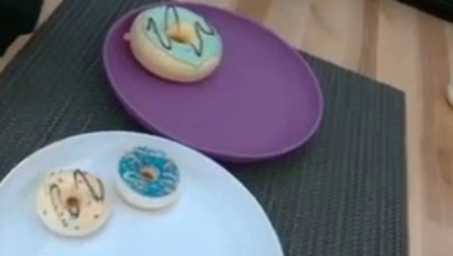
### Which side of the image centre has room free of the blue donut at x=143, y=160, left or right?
Right

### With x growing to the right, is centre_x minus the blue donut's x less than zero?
No

